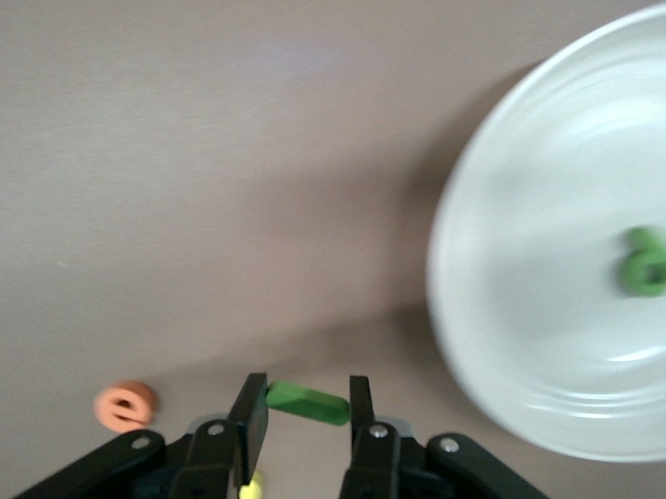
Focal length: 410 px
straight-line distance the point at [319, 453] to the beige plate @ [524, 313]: 0.130m
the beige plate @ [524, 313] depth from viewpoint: 0.197m
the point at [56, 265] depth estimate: 0.193m
